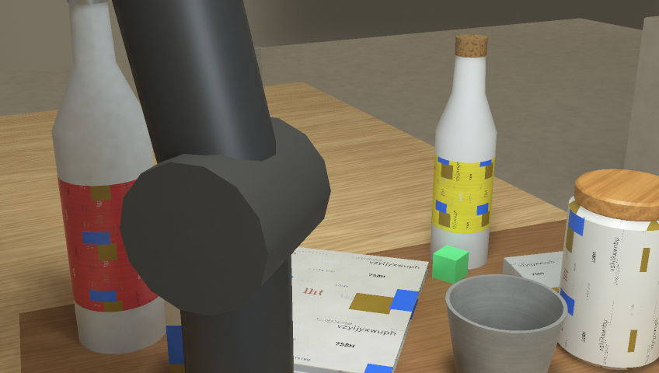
> Looking at this photo, would you say the block at [450, 264] is nearer to the camera than the bottle at [98, 186]?
Nope
> Which of the jar at [611, 270] and the point at [273, 278] is the camera farther from?
The jar at [611, 270]
> The book at [351, 310] is how far from the camera? (Unit: metres)
0.706 m
